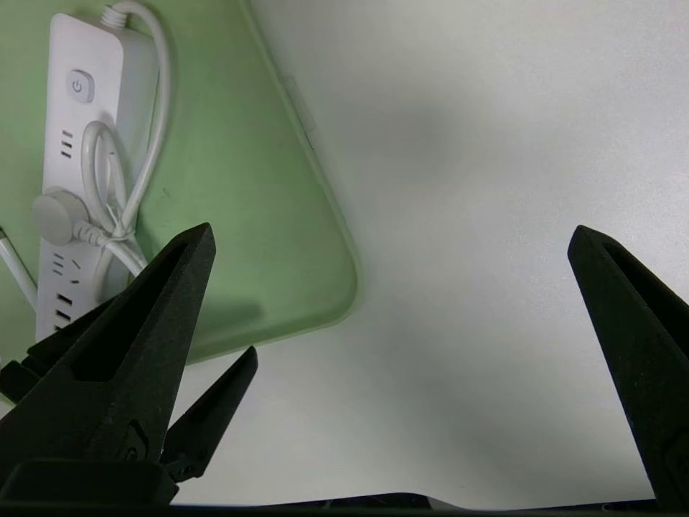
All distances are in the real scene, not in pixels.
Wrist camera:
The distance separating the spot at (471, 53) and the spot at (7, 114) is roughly 307 millimeters.
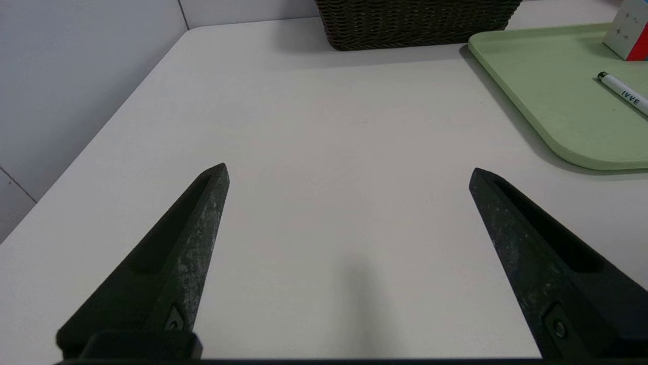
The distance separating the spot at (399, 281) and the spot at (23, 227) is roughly 285 millimeters.
